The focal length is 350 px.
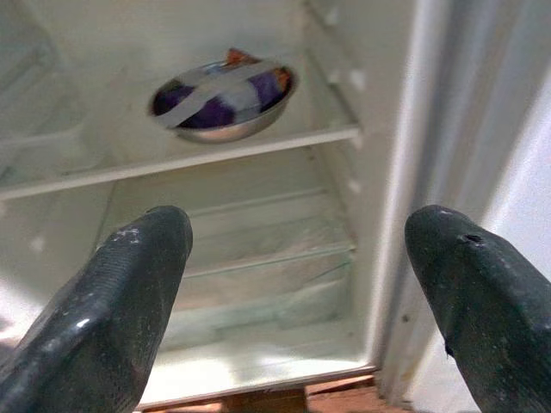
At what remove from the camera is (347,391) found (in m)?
0.61

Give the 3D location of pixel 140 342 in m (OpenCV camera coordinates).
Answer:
(-0.027, 0.027, 0.069)

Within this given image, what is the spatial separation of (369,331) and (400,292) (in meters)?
0.17

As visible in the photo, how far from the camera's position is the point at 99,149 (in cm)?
36.5

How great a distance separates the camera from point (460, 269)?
74mm

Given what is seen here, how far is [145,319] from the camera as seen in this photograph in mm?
70

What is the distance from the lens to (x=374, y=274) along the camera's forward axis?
1.354 ft

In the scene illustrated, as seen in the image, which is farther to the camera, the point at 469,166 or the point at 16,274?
the point at 16,274

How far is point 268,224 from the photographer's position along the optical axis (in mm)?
557

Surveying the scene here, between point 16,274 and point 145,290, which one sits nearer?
point 145,290

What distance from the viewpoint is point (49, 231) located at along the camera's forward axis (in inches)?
17.30

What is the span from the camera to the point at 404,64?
0.22 m

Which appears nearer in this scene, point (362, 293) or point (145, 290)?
point (145, 290)

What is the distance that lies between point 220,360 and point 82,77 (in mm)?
511

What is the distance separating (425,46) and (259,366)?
55.8 cm

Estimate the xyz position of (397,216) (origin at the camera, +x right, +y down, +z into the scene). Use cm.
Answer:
(10.8, 0.8, 31.4)
